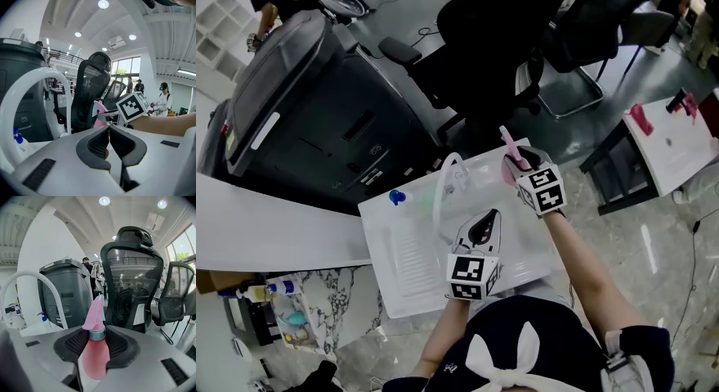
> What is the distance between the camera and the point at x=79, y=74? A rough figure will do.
Approx. 396 mm
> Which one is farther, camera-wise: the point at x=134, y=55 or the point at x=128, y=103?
The point at x=134, y=55
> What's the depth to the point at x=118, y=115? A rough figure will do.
Approx. 158 mm
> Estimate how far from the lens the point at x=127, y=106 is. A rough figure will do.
Approx. 137 mm
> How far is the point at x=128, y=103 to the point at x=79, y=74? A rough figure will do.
Approx. 381 mm
